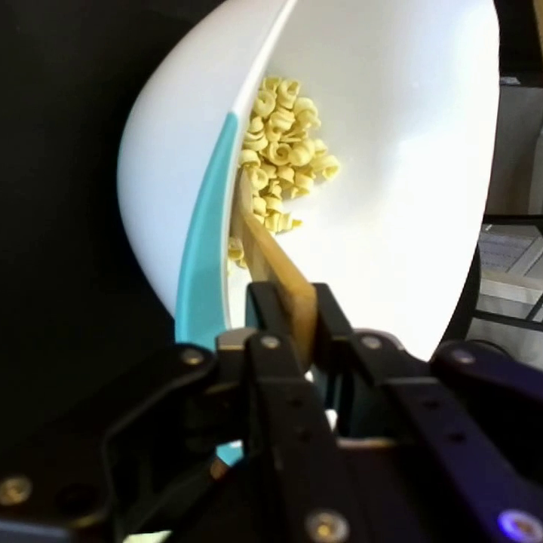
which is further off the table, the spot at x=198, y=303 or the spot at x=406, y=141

spot at x=198, y=303

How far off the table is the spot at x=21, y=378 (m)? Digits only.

0.000

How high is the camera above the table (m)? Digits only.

0.295

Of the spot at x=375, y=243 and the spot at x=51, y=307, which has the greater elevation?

spot at x=375, y=243

